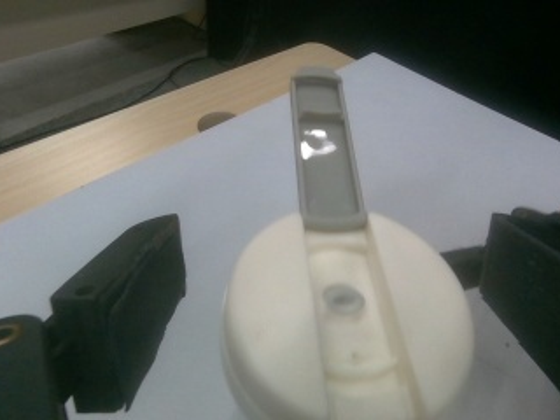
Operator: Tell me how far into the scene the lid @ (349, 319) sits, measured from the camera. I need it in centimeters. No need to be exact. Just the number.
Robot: 12
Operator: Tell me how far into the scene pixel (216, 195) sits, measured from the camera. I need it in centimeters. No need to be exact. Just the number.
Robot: 30
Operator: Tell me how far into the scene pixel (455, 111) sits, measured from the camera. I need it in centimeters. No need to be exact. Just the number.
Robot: 42
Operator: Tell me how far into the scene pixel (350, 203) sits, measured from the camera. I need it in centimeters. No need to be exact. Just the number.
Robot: 15
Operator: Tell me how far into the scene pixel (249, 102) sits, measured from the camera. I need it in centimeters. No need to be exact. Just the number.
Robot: 43
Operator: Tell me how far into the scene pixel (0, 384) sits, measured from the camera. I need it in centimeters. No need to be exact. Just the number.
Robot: 5
